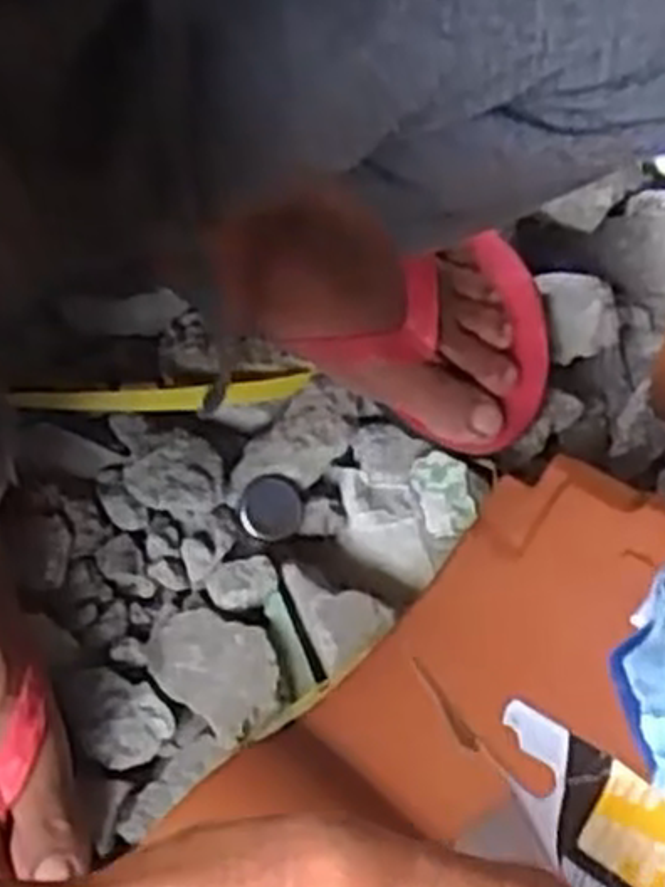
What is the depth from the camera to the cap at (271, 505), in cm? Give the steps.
Edge pixels: (271, 474), (271, 544)
Real span across the line of sight ≈ 3.6 cm
Span in the image = 544 - 474 = 70 px
Focal length ≈ 1250 px
Distance = focal length · real span / span in the image = 1250 · 3.6 / 70 = 64.3 cm
